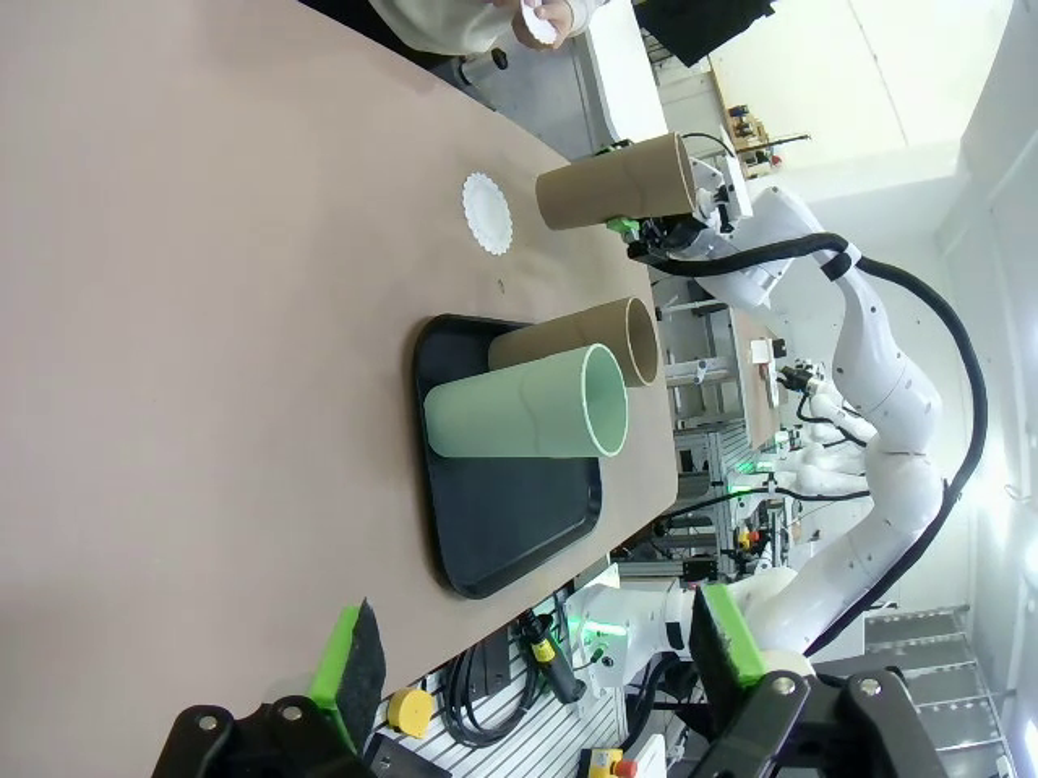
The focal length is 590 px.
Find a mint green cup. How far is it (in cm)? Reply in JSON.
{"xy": [557, 406], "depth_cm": 42.0}
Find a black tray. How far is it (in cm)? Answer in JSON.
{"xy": [503, 514], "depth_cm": 58.4}
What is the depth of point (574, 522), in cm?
71.9
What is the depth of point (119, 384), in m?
0.278
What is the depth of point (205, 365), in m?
0.329
